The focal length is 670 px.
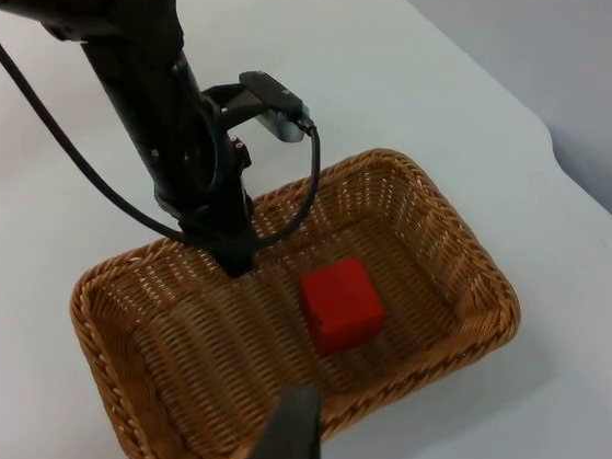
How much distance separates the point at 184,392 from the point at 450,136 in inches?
13.74

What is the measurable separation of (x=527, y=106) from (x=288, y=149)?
0.247m

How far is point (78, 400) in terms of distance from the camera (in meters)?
0.499

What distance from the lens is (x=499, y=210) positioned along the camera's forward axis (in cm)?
61.0

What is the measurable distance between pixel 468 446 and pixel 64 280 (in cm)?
34.4

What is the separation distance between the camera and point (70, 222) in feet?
1.882

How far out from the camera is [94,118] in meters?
0.631

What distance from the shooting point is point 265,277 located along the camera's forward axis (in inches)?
21.47

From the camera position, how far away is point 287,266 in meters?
0.552

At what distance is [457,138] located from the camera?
0.648 metres

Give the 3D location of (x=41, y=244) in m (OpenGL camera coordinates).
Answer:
(-0.220, -0.013, -0.562)

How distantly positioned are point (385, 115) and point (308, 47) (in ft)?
0.372

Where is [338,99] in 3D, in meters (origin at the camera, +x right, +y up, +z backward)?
(0.032, 0.129, -0.663)

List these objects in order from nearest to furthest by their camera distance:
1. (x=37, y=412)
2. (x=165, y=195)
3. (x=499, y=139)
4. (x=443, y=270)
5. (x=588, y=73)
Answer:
(x=165, y=195) → (x=37, y=412) → (x=443, y=270) → (x=588, y=73) → (x=499, y=139)

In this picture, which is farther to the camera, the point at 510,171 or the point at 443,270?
the point at 510,171

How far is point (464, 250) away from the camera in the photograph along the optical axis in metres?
0.514

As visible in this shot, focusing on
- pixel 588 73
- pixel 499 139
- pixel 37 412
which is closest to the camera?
pixel 37 412

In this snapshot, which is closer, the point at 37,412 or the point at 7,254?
the point at 37,412

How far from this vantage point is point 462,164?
63.3cm

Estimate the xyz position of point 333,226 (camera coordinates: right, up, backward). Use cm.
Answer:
(2.3, 0.3, -56.9)

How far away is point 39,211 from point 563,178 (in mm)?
474

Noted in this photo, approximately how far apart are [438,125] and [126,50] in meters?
0.373

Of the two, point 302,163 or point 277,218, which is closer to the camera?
point 277,218
